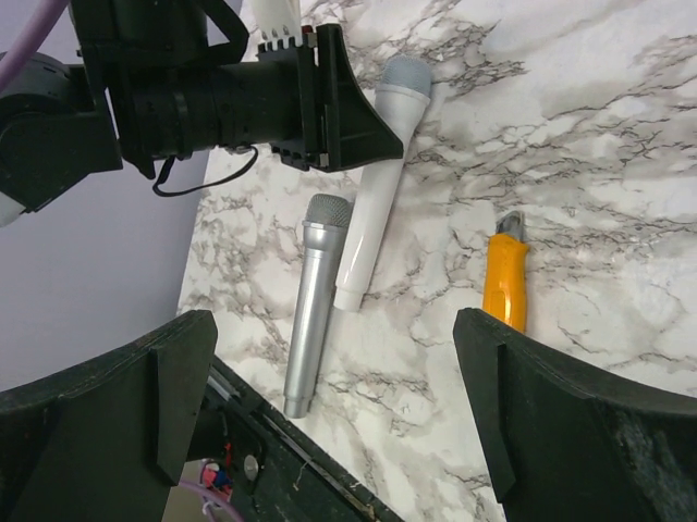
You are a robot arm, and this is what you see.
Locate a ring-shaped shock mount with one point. not found
At what distance from the camera does the point at column 271, row 489 appear? Answer in inches. A rough figure will do. around 19 in
orange utility knife visible? (yes/no) yes
Check which of the silver microphone and the point at column 486, row 113 is farther from the camera. the silver microphone
Q: distance between the point at column 38, row 163 and the point at column 308, row 303? Answer in inches. A rough figure will do. around 10 in
How far is the white microphone from me, looking through this camera? Answer in inches. A rough figure will do. around 16 in
